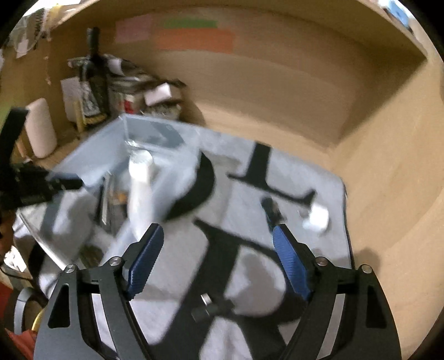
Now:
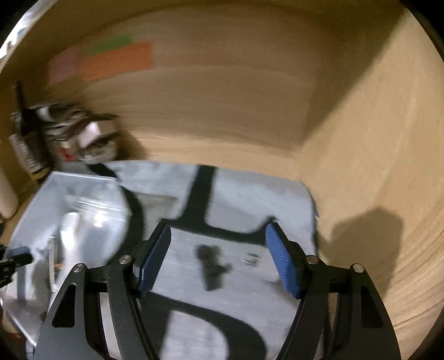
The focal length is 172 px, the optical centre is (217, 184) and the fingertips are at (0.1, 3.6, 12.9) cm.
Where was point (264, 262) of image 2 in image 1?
[310, 219]
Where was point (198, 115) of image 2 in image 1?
[261, 102]
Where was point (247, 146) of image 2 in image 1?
[295, 136]
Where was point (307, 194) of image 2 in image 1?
[339, 180]
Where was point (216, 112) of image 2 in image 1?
[277, 102]
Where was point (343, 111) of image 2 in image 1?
[373, 122]
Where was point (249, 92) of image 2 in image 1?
[304, 93]
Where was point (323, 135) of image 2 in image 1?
[356, 137]
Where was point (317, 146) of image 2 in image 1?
[348, 147]
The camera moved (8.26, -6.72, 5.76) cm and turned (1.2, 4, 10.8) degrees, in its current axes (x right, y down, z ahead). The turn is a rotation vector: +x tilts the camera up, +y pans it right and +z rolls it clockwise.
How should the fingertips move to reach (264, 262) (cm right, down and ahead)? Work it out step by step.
In image 1: (310, 219)
Lens distortion: too large to triangulate
Depth: about 20.8 cm
Right of the camera: about 6.3 cm
Down from the camera: about 10.6 cm
Offset = (right, down, depth) - fingertips = (6.3, 10.6, 20.8) - (0.1, 3.6, 12.9) = (6.2, 7.0, 7.9) cm
Between the fingers? no
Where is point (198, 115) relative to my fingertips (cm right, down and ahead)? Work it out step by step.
In image 1: (261, 102)
Lens distortion: too large to triangulate
Depth: about 32.9 cm
Right of the camera: about -4.0 cm
Down from the camera: about -13.9 cm
Offset = (right, down, depth) - fingertips = (-4.0, -13.9, 32.9) - (0.1, 3.6, 12.9) = (-4.1, -17.5, 20.0) cm
Between the fingers? no
